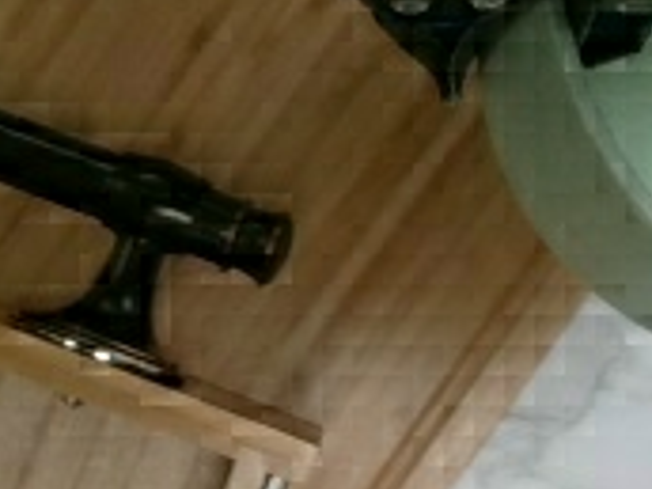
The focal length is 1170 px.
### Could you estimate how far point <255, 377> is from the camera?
~42.2 centimeters

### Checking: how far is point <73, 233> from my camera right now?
~42.5 centimeters

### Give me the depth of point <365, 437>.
~42.1 centimeters

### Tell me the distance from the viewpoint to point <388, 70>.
~42.9 centimeters

